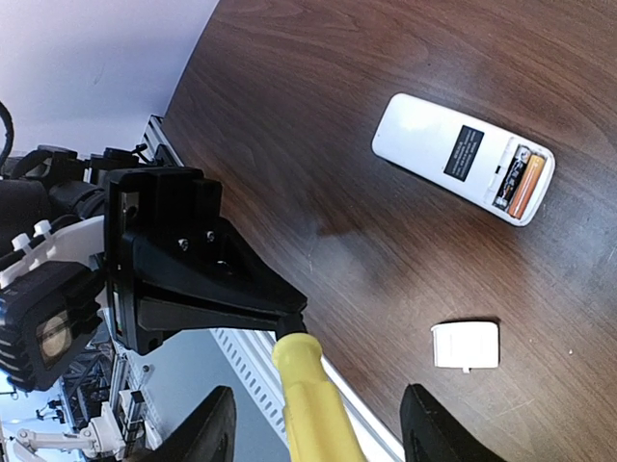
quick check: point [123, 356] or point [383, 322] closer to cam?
Point [383, 322]
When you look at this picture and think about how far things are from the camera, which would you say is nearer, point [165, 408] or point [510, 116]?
Point [510, 116]
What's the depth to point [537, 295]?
Approx. 17.8 centimeters
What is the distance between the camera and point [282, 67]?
Approx. 34.5 centimeters
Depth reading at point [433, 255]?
Approx. 23.0 centimeters
